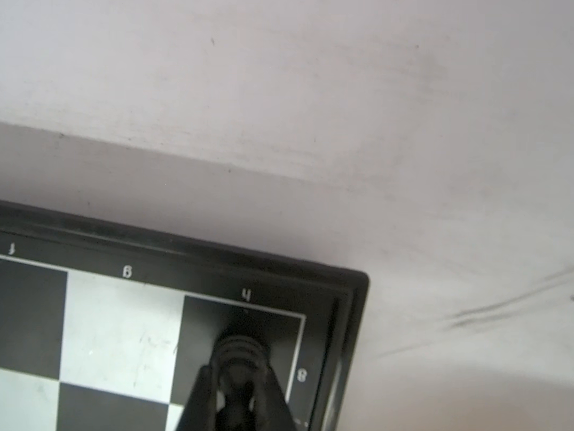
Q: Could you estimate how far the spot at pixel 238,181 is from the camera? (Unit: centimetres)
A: 11.8 centimetres
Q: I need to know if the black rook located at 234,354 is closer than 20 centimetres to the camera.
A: yes
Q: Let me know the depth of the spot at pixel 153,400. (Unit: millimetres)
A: 113 millimetres
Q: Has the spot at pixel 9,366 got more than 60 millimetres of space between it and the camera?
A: yes
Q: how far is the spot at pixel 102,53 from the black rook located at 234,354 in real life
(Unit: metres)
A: 0.096 metres
